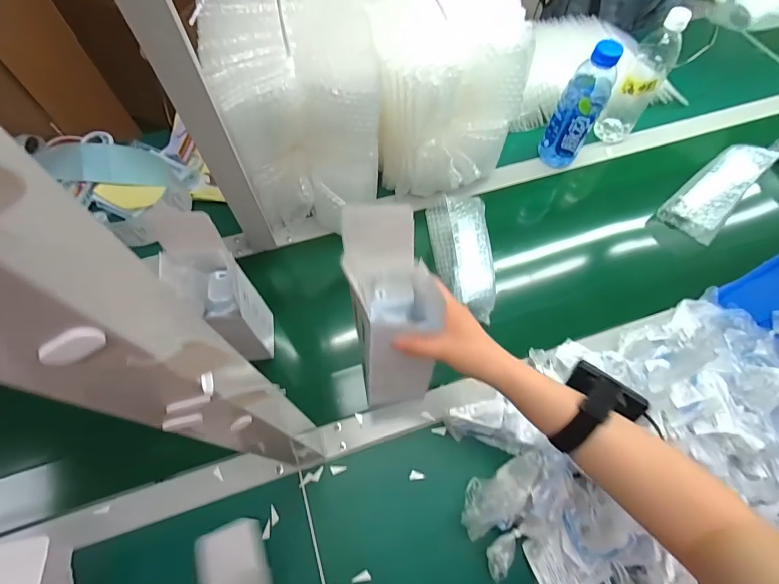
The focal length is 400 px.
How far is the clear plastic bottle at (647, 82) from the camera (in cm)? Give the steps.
Edges: (684, 6), (607, 143)
Physical size ≈ 27.6 cm
Size in the image = √((684 - 607)² + (143 - 6)²) = 157 px
Depth = focal length · physical size / size in the image = 400 · 27.6 / 157 = 70.3 cm
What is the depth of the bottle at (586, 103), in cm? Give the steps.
Edges: (618, 41), (546, 165)
Physical size ≈ 24.1 cm
Size in the image = √((618 - 546)² + (165 - 41)²) = 143 px
Depth = focal length · physical size / size in the image = 400 · 24.1 / 143 = 67.4 cm
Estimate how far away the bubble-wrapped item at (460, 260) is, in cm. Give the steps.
Edges: (463, 195), (484, 324)
Physical size ≈ 20.5 cm
Size in the image = √((484 - 463)² + (324 - 195)²) = 131 px
Depth = focal length · physical size / size in the image = 400 · 20.5 / 131 = 62.6 cm
